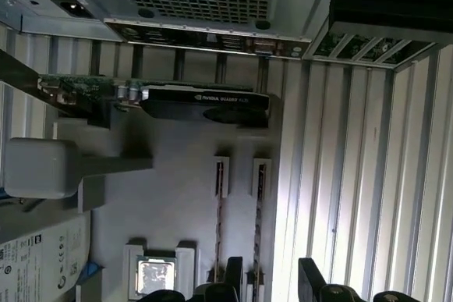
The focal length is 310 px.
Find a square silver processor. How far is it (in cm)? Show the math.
Location: (157, 271)
Edge pixels: (136, 275), (175, 276)
Size in the image = √((175 - 136)² + (276 - 275)²) = 39 px
Physical size ≈ 3.5 cm
Depth = focal length · physical size / size in the image = 310 · 3.5 / 39 = 27.8 cm
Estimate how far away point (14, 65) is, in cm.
18.3
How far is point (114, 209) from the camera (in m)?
0.284
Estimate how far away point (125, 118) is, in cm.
27.9
